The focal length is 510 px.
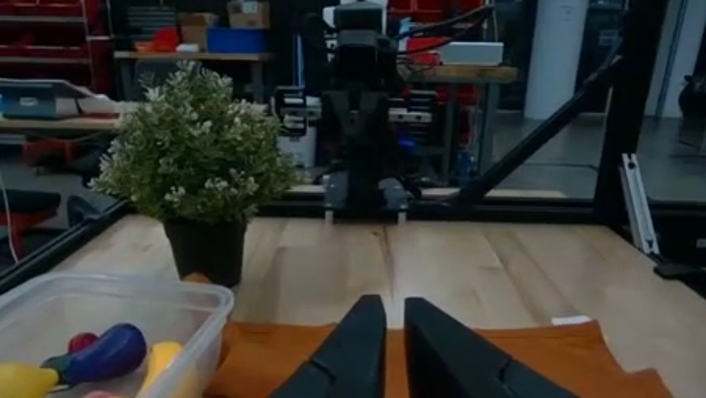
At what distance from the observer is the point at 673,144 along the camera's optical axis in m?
4.71

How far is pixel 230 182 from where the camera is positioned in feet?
1.52

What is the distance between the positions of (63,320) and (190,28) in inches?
176.15

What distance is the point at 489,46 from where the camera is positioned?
2.50 meters

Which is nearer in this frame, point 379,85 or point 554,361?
point 554,361

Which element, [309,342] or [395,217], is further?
[395,217]

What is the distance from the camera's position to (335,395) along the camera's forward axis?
63mm

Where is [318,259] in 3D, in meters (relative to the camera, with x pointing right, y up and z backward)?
(-0.042, -0.073, -0.607)

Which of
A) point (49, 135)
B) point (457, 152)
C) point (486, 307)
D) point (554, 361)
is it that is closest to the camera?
point (554, 361)

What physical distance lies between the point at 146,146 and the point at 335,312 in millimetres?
230

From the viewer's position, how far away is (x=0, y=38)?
4.51 metres

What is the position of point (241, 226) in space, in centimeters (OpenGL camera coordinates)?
(-11.2, -2.8, -50.8)

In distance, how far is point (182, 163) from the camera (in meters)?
0.45

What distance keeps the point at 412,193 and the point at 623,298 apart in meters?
0.34

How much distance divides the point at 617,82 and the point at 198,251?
0.58 m

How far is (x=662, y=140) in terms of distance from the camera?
16.250 feet

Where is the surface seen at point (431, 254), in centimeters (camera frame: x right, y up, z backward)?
(9.7, -6.9, -62.7)

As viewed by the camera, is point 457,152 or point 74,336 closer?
point 74,336

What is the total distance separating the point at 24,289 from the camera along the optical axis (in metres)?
0.38

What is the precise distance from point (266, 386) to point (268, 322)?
0.379 ft

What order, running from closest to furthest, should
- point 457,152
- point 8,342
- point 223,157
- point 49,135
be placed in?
point 8,342 → point 223,157 → point 49,135 → point 457,152

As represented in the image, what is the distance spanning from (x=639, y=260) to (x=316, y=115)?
0.44 meters

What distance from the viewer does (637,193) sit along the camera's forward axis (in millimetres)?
690
